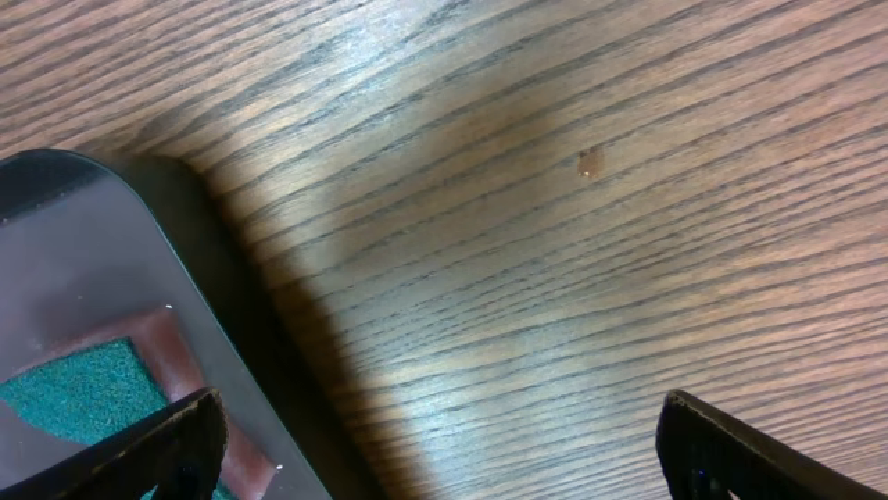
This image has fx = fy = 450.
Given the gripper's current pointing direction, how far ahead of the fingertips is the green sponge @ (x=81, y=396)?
0.047 meters
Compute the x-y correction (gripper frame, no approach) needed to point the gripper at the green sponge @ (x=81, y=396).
left: 0.125 meters, down: 0.040 meters
